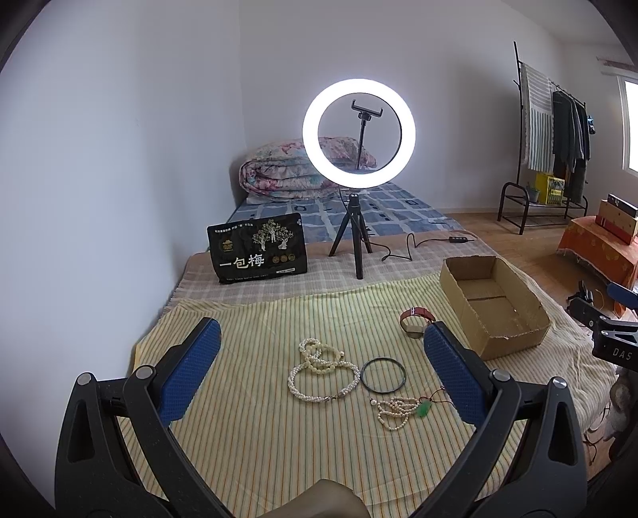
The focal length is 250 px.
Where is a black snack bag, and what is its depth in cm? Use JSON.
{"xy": [257, 248], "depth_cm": 58.3}
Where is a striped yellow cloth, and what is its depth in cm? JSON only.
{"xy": [247, 430], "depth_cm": 25.7}
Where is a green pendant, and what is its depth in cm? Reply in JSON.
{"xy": [424, 409], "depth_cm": 27.0}
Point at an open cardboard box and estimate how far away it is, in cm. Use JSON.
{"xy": [495, 302], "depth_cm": 43.7}
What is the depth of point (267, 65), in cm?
133.8
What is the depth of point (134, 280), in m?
0.399
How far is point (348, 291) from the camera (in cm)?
53.5
